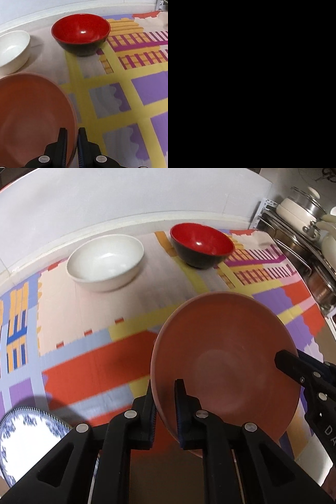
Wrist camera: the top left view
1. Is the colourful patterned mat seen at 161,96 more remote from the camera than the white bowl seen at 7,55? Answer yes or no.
No
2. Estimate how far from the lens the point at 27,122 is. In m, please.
It's roughly 0.151 m from the lens.
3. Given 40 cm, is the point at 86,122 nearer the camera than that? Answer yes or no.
Yes
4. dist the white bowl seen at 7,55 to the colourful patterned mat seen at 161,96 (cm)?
Approximately 37.1 cm.
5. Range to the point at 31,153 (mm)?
Roughly 138 mm from the viewpoint.
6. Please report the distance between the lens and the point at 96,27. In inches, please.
Its depth is about 12.0 in.
